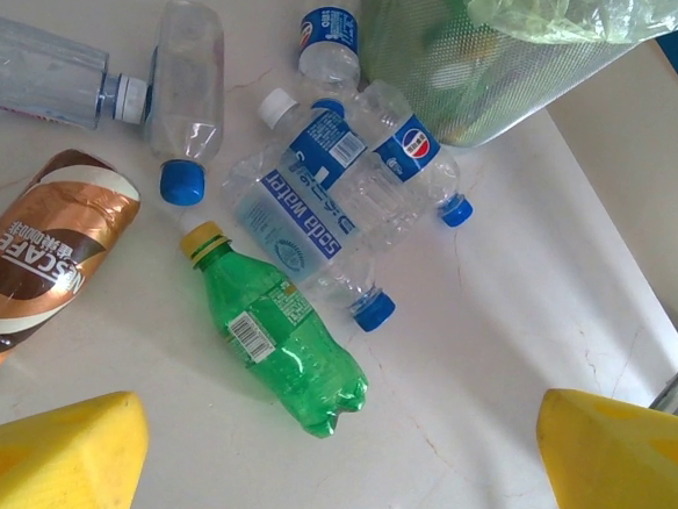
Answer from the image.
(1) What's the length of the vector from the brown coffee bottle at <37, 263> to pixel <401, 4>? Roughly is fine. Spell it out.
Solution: three hundred fifty-two millimetres
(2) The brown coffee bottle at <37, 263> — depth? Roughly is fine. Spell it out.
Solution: two hundred forty-two millimetres
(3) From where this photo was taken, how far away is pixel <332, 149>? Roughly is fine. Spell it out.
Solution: three hundred fifty-seven millimetres
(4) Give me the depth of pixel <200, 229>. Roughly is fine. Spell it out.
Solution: three hundred five millimetres
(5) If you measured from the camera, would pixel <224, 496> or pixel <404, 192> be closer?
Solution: pixel <224, 496>
